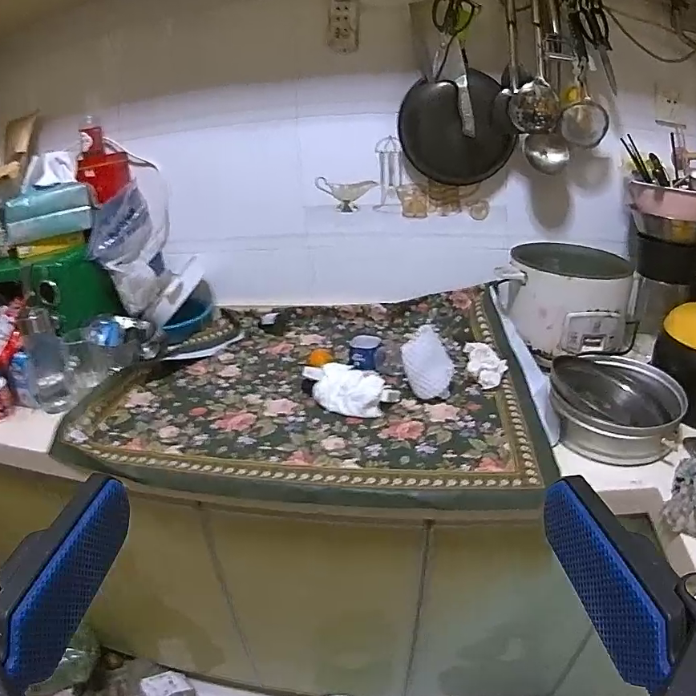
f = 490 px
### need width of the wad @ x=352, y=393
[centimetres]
My estimate is 7.5 centimetres.

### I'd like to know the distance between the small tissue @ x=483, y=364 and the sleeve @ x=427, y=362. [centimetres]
About 12.4 centimetres.

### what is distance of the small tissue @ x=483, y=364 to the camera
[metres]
About 0.805 metres from the camera.

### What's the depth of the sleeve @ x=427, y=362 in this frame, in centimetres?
The depth is 74.6 centimetres.

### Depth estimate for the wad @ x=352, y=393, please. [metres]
I'd estimate 0.738 metres.

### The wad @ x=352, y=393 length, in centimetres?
I'd put the wad @ x=352, y=393 at 11.9 centimetres.

